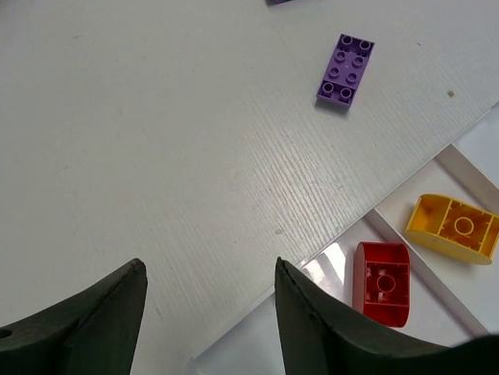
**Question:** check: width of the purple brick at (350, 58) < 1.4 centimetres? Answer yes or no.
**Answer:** No.

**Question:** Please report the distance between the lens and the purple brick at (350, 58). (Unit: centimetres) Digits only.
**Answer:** 33

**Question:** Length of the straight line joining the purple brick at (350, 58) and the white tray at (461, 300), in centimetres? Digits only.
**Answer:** 22

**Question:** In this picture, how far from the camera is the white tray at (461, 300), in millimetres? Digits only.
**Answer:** 300

